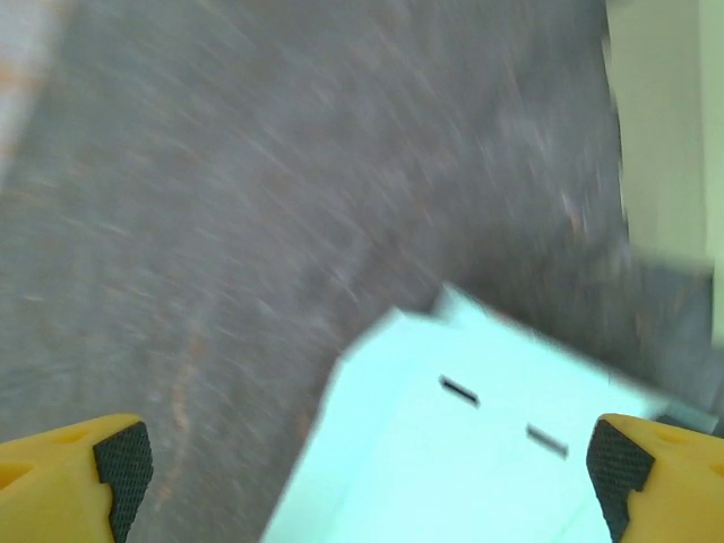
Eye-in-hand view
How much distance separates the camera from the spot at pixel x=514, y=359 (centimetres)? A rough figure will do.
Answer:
20cm
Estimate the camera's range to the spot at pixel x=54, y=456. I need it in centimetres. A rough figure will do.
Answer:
7cm
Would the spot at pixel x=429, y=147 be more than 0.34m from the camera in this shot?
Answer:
No
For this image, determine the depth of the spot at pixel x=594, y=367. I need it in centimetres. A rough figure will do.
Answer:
19cm
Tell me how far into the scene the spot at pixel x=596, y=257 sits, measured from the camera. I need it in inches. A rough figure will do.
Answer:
7in
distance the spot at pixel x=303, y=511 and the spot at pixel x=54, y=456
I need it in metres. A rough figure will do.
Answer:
0.20m
